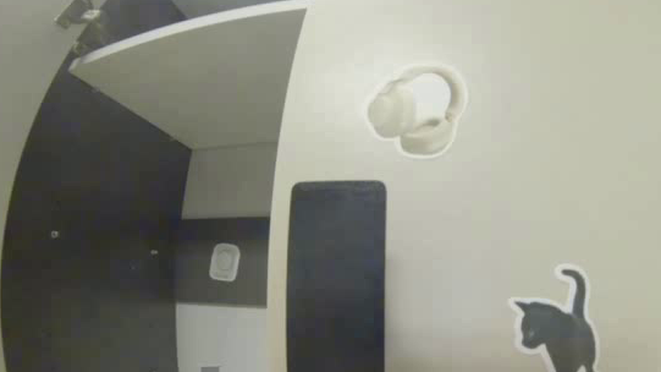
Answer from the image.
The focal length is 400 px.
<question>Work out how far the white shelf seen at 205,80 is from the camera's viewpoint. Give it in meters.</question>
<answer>Its depth is about 0.361 m.</answer>
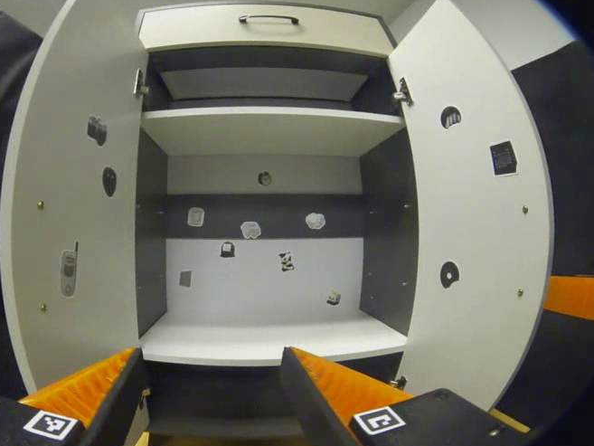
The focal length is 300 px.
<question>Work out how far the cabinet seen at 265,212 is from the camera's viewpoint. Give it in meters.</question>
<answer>Its depth is about 0.671 m.</answer>
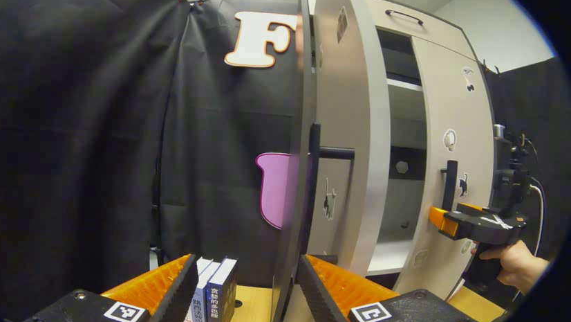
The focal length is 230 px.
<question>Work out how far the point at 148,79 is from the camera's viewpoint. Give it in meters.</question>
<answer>Its depth is about 0.523 m.</answer>
